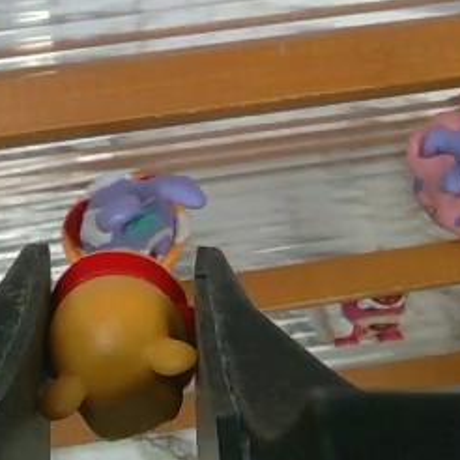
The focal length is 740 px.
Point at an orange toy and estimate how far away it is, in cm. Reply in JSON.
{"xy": [124, 328], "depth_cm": 10.0}
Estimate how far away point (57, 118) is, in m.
0.22
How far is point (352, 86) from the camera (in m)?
0.23
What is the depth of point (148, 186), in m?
0.26
